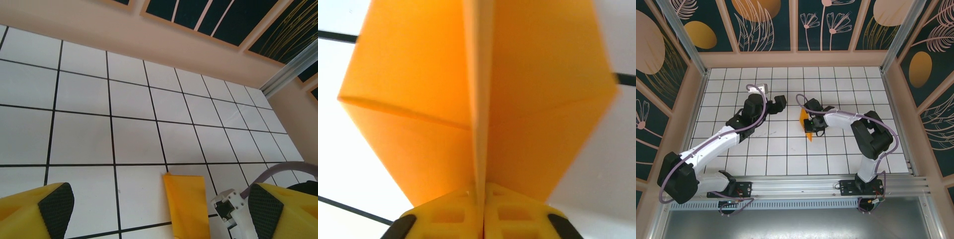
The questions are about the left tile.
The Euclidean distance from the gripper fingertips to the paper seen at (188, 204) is 11.0 in.
